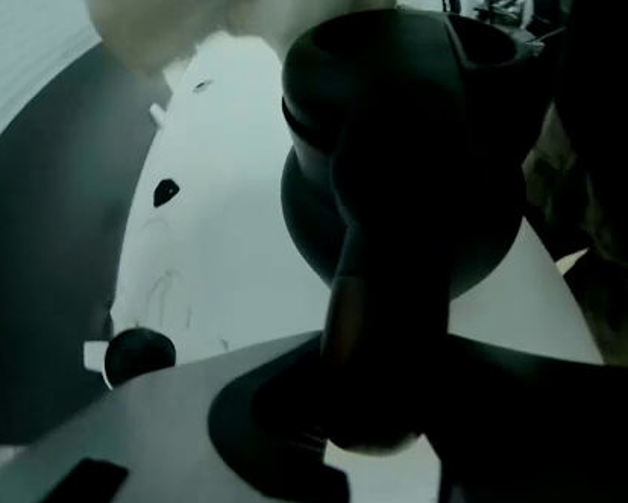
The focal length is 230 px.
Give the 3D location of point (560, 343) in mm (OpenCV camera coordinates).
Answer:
(262, 117, 158)

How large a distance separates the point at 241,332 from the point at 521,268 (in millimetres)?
333

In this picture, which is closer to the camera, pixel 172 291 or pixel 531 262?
pixel 531 262

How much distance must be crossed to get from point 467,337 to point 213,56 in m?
1.143

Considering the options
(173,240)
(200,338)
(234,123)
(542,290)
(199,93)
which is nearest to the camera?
(542,290)

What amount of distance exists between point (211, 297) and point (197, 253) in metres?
0.071

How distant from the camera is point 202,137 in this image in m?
0.444

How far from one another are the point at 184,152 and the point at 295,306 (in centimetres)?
40.4

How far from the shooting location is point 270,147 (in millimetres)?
374

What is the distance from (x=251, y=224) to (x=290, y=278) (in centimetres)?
9.9

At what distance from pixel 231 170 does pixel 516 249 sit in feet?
1.444

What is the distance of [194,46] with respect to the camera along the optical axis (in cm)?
75.9

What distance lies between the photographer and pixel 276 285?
274 millimetres

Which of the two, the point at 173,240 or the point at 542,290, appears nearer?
the point at 542,290

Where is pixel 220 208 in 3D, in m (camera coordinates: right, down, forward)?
(-0.143, -0.062, 0.344)

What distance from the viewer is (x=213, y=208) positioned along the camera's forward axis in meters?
0.348

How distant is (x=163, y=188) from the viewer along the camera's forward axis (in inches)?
15.89

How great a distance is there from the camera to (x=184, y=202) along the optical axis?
1.218ft

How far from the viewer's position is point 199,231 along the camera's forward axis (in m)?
0.336

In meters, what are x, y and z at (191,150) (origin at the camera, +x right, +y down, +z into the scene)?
(-0.258, -0.196, 0.431)

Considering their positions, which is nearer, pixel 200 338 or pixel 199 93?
pixel 200 338

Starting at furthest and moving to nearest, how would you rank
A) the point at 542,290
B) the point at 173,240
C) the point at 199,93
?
the point at 199,93 > the point at 173,240 > the point at 542,290

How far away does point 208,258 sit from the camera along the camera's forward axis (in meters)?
0.313
